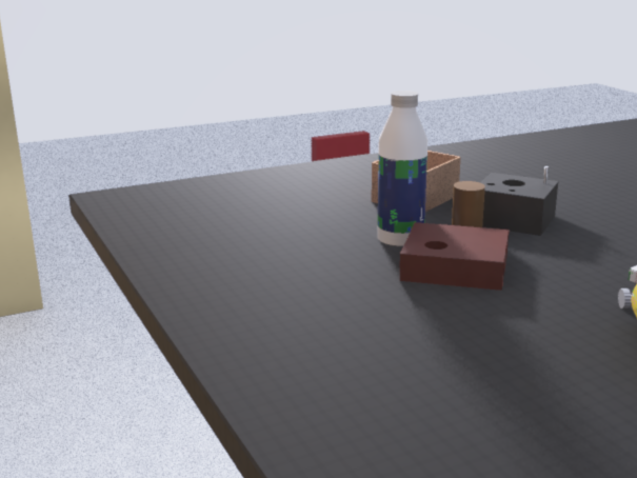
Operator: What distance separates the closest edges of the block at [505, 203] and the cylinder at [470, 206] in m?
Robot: 0.011
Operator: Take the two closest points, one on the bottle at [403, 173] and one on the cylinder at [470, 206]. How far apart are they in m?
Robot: 0.034
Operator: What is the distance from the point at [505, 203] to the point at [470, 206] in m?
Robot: 0.055
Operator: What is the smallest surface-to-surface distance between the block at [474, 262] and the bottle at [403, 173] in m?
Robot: 0.008
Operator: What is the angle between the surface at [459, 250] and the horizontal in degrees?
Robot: 0
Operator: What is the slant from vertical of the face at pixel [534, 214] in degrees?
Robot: 0
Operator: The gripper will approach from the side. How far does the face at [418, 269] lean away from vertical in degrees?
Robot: 0
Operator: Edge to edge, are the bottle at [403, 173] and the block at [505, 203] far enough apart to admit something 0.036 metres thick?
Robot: Yes
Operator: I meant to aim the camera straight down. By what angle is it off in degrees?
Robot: 69
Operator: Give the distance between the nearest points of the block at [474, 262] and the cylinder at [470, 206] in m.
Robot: 0.043
